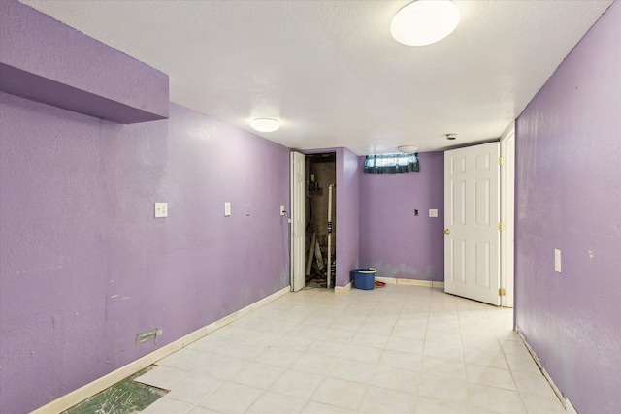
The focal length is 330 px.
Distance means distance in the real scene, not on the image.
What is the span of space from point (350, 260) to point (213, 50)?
12.3 feet

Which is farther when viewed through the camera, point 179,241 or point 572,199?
point 179,241

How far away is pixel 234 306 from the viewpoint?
3.48m

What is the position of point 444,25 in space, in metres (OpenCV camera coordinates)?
(0.57, -0.78, 1.41)

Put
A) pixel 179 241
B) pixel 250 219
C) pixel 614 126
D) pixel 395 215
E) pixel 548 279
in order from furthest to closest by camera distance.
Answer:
pixel 395 215 > pixel 250 219 > pixel 179 241 > pixel 548 279 > pixel 614 126

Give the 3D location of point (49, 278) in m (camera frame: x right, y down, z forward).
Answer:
(-1.47, 0.40, 1.86)

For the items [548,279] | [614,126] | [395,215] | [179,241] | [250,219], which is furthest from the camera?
[395,215]

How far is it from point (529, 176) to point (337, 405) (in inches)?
87.9

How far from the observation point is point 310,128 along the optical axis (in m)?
3.54

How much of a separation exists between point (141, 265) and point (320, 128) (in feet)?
7.10

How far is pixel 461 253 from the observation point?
442 cm

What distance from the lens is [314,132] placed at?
373 centimetres

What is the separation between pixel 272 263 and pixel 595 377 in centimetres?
326

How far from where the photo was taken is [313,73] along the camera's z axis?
2.10 meters

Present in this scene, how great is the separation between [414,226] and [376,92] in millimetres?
3136

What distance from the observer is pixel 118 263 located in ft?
7.42

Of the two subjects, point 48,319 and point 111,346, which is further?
point 111,346

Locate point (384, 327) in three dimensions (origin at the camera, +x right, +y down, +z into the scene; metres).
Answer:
(0.74, 1.20, 3.29)

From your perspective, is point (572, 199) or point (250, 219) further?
point (250, 219)

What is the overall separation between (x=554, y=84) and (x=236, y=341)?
3058mm

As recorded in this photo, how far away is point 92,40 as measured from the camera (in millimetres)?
1703

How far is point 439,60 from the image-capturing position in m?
1.91

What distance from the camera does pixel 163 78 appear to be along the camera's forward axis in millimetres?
2107
